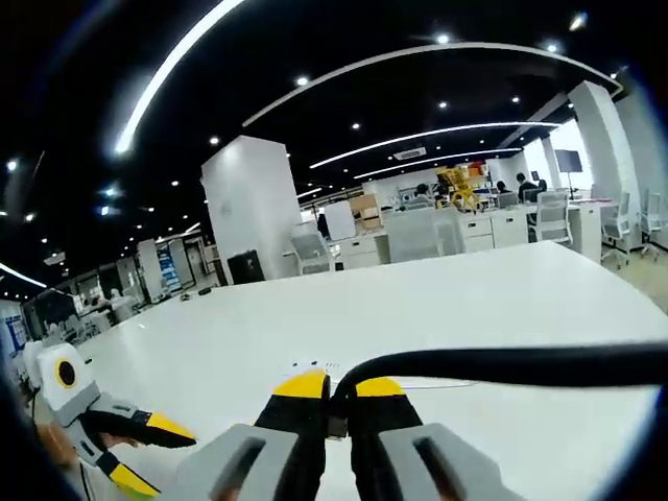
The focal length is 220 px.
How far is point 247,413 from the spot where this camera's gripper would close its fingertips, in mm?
215

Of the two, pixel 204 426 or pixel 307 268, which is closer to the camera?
pixel 204 426

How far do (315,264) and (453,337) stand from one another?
7.485 feet

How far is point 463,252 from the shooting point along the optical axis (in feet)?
3.513

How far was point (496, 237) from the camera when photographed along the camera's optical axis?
1.643 meters

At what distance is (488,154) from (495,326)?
655.3 centimetres

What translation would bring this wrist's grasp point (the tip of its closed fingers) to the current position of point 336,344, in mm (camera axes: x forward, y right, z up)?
(241, -12, -83)

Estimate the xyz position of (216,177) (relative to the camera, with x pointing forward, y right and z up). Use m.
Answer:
(2.716, -1.773, 1.293)

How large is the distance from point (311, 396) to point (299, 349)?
0.324m

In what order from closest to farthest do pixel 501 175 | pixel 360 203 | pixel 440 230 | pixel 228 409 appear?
pixel 228 409, pixel 440 230, pixel 360 203, pixel 501 175

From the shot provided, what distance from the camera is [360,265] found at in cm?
228.4

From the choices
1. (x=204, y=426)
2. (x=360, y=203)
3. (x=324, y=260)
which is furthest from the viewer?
(x=360, y=203)

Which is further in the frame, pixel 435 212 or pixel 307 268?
pixel 307 268

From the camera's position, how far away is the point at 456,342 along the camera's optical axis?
277 millimetres

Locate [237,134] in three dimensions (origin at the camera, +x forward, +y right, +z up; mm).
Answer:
(2691, -1526, 2018)

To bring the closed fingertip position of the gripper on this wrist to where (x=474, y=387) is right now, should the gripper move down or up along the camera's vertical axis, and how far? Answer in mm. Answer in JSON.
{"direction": "down", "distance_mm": 82}

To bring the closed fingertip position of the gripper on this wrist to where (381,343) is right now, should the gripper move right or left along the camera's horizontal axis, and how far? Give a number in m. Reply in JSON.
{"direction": "right", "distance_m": 0.061}

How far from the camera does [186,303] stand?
41.70 inches

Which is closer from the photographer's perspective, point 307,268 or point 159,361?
point 159,361

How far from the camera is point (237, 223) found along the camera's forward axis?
9.083ft

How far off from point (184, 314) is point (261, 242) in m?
1.988

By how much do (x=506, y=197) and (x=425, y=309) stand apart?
390.9cm

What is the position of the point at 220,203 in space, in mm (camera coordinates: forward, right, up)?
(2791, -1685, 909)

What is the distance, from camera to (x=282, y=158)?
3.178m

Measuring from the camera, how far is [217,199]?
9.193 feet

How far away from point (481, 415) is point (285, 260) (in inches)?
117.92

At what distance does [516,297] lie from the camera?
32.3 centimetres
